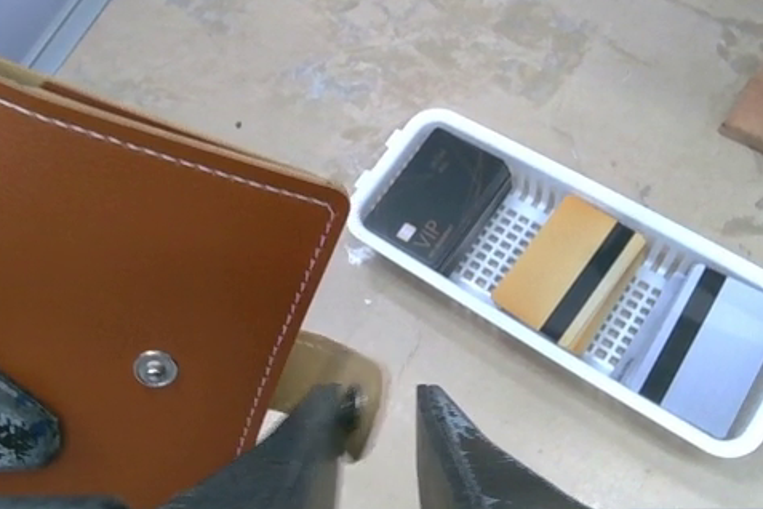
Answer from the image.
The remaining forward travel before the fingers are even with the white slotted tray located at column 543, row 348 is 16.1cm.
With respect to the gripper tips, the lateral displacement of the white slotted tray located at column 543, row 348 is 9.1cm right.
